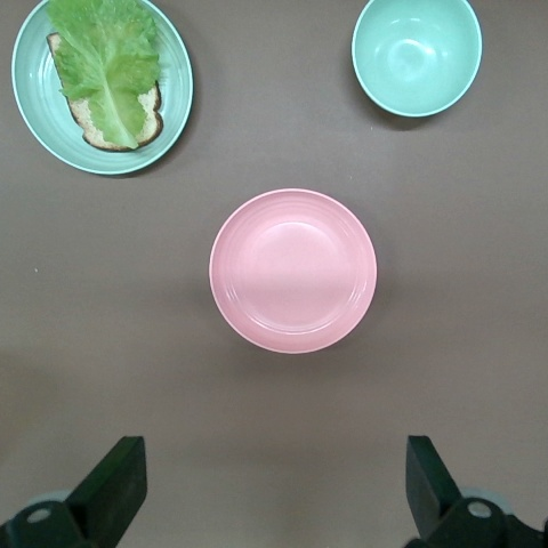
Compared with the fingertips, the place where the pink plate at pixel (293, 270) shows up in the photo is higher.
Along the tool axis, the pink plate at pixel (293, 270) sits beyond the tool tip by 38 centimeters.
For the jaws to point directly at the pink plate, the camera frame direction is up.
